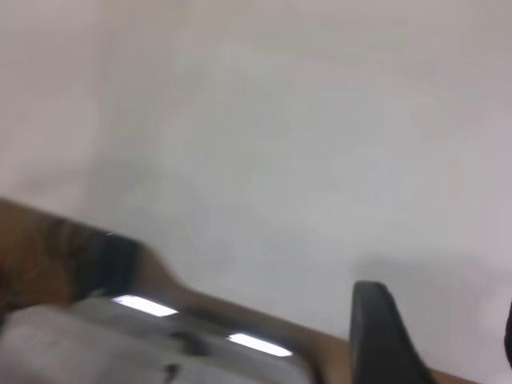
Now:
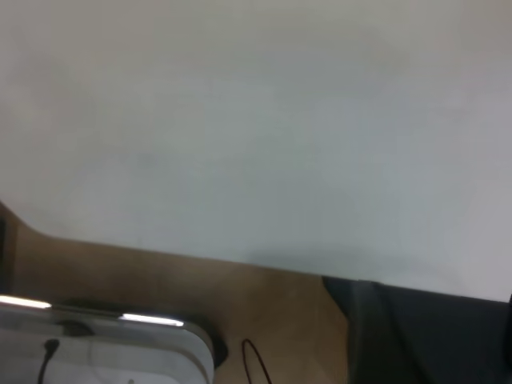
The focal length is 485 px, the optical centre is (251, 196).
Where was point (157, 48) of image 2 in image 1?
[295, 128]
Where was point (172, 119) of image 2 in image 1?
[301, 196]
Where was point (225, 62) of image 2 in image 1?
[359, 145]
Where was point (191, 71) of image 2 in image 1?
[325, 152]
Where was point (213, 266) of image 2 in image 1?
[326, 344]
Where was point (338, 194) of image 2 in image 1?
[466, 290]
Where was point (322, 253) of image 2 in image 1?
[442, 350]
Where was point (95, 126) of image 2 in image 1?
[231, 196]
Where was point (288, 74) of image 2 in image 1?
[423, 161]
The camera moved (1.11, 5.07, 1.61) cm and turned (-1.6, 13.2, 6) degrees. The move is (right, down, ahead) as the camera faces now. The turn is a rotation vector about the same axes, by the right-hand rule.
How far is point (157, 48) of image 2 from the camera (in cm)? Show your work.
Same point in image 1: (295, 128)
Lens distortion: small
With the camera's turn undone = (295, 128) rotated by (1.6, -13.2, -6) degrees = (175, 115)
Shift in y = 115 − 48 = 67 px
Pixels from centre = 115 − 196 = -81 px
Depth = (focal length × move down − pixels from centre × move ahead) ÷ shift = (485 × 5.07 − (-81) × 1.61) ÷ 67 = (2458.95 − (-130.41)) ÷ 67 = 2589.36 ÷ 67 = 38.6 cm
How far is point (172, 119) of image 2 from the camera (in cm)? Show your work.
Same point in image 1: (301, 196)
Lens distortion: small
With the camera's turn undone = (301, 196) rotated by (1.6, -13.2, -6) degrees = (188, 183)
Shift in y = 183 − 119 = 64 px
Pixels from centre = 183 − 196 = -13 px
Depth = (focal length × move down − pixels from centre × move ahead) ÷ shift = (485 × 5.07 − (-13) × 1.61) ÷ 64 = (2458.95 − (-20.93)) ÷ 64 = 2479.88 ÷ 64 = 38.7 cm
